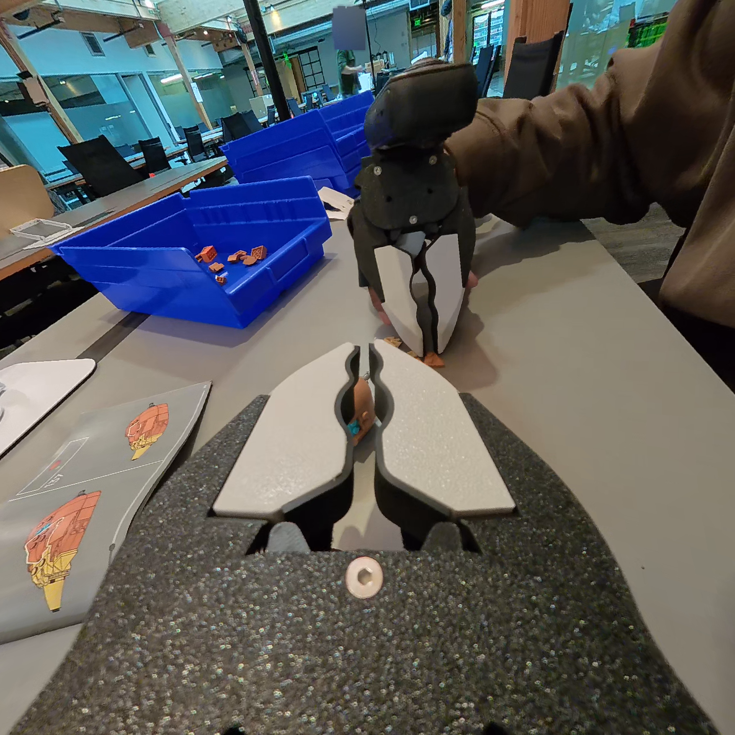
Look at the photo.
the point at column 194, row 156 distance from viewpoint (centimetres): 489.1
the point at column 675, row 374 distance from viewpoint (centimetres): 20.4
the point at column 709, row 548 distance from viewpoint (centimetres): 13.7
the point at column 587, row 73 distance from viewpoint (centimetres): 367.1
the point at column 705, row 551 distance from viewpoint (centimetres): 13.7
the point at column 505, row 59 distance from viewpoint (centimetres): 126.9
